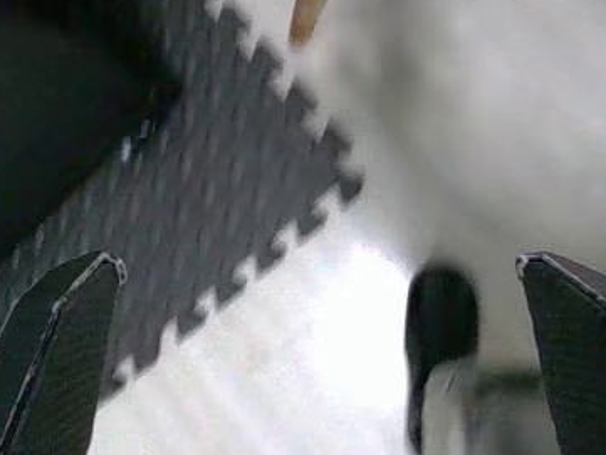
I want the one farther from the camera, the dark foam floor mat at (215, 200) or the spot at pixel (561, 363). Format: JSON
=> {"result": "dark foam floor mat at (215, 200)"}
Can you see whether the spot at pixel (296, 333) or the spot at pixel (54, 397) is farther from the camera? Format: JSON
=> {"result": "spot at pixel (296, 333)"}
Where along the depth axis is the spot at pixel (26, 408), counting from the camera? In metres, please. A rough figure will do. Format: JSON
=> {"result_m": 0.07}
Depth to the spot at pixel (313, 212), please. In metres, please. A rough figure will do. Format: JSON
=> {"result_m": 0.67}
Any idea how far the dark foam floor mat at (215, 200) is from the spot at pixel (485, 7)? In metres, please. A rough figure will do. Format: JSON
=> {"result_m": 0.32}
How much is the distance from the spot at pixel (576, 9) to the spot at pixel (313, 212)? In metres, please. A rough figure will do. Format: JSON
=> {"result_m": 0.31}
